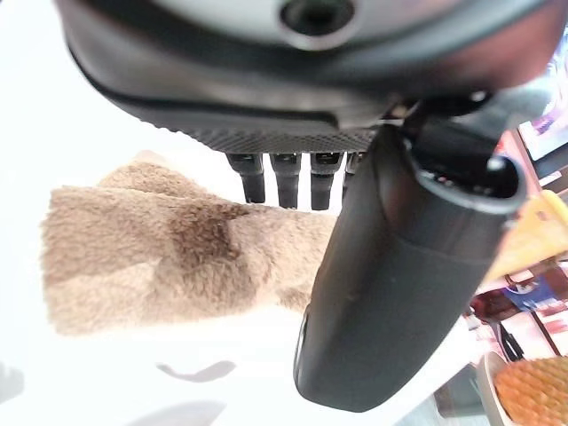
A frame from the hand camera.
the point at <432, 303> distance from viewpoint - 7.5 centimetres
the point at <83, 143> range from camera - 18.0 centimetres
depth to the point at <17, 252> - 12.7 centimetres
